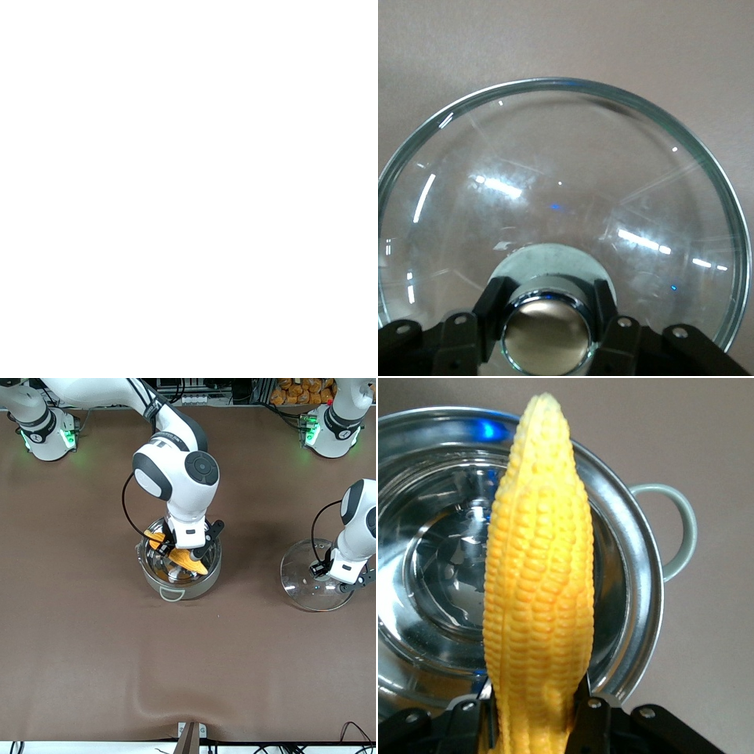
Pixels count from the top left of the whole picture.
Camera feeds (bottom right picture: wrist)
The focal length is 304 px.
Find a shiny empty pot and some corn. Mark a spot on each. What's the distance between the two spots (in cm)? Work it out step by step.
Shiny empty pot: at (386, 614), depth ≈ 22.1 cm
Corn: at (537, 574), depth ≈ 10.6 cm
Difference across the image ≈ 12.4 cm
Depth difference = 22.1 - 10.6 = 11.5 cm
Straight-line distance = sqrt(difference across the image^2 + depth difference^2) = sqrt(12.4^2 + 11.5^2) = 16.9 cm
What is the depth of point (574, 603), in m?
0.111
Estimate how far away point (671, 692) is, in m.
0.402
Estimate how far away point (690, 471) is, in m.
0.317
